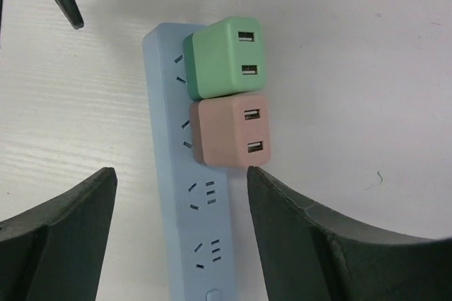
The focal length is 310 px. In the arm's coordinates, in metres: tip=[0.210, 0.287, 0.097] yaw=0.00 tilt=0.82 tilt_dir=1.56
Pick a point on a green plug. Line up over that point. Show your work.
Green plug: at (223, 54)
Where the gripper would land: (179, 159)
Offset right in the image ≈ 0.024 m
Offset up in the image ≈ 0.060 m
Image right, in the arm's axes = (cos(yaw), sin(yaw)) = (cos(0.00), sin(0.00)) = (1.000, 0.000)
Image up, in the arm's axes = (-sin(yaw), cos(yaw)) = (0.000, 1.000)
Move = offset right × image right + offset up × image up = 0.024 × (1.000, 0.000) + 0.060 × (0.000, 1.000) = (0.024, 0.060) m
Target = tip + move = (0.210, 0.287) + (0.024, 0.060) = (0.234, 0.347) m
Length of the move = √(0.024² + 0.060²) = 0.065 m
Already lined up (within 0.02 m)? 0.065 ≥ 0.02, so no
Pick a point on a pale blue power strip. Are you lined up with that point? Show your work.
Pale blue power strip: at (192, 183)
Where the gripper would land: (179, 159)
Offset right in the image ≈ 0.008 m
Offset up in the image ≈ -0.016 m
Image right, in the arm's axes = (cos(yaw), sin(yaw)) = (cos(0.00), sin(0.00)) = (1.000, 0.000)
Image up, in the arm's axes = (-sin(yaw), cos(yaw)) = (0.000, 1.000)
Move = offset right × image right + offset up × image up = 0.008 × (1.000, 0.000) + (-0.016) × (0.000, 1.000) = (0.008, -0.016) m
Target = tip + move = (0.210, 0.287) + (0.008, -0.016) = (0.218, 0.271) m
Length of the move = √(0.008² + (-0.016)²) = 0.018 m
Lined up (within 0.02 m)? 0.018 < 0.02, so yes
